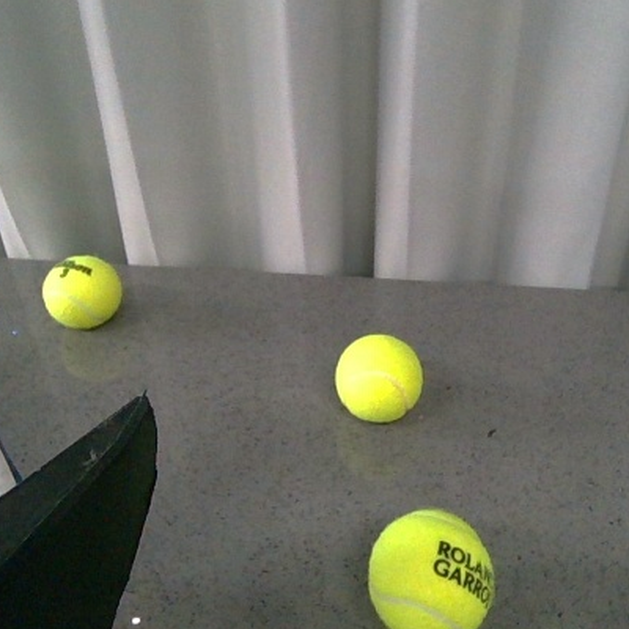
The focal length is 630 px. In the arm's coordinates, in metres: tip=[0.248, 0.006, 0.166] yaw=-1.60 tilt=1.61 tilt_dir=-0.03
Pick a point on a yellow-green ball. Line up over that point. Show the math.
Yellow-green ball: pixel (430, 562)
Going straight down, the gripper lands: below the image
Error right in the image ~ 0.023 m
Error up in the image ~ 0.136 m
Image right, in the arm's axes = (cos(yaw), sin(yaw)) = (cos(-1.60), sin(-1.60)) = (-0.029, -1.000)
Image up, in the arm's axes = (-sin(yaw), cos(yaw)) = (1.000, -0.029)
Move = error right * image right + error up * image up = 0.023 * (-0.029, -1.000) + 0.136 * (1.000, -0.029) = (0.135, -0.027) m
Goal = tip + move = (0.248, 0.006) + (0.135, -0.027) = (0.383, -0.021) m
Length of the move = sqrt(0.135**2 + (-0.027)**2) = 0.138 m
Lined up to begin with (within 0.02 m)? 0.138 >= 0.02, so no
